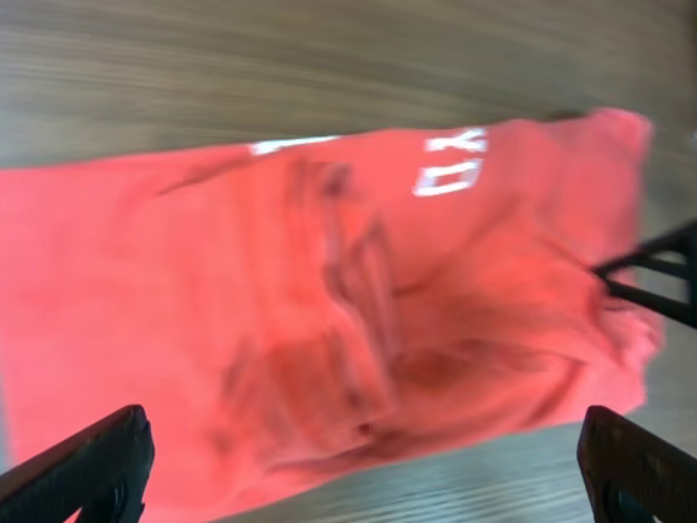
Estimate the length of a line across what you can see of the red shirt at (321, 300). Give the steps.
Physical span ~ 20.0 cm
Edges: (304, 142), (341, 475)
Span in the image = sqrt((341 - 304)**2 + (475 - 142)**2) = 335 px
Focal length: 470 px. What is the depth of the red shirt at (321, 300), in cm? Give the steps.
Depth = focal length * physical span / span in the image = 470 * 20.0 / 335 = 28.1 cm
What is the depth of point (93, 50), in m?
0.239
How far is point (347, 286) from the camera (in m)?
0.283
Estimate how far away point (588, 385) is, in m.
0.351
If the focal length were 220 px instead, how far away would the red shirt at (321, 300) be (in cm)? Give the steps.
Depth = focal length * physical span / span in the image = 220 * 20.0 / 335 = 13.1 cm
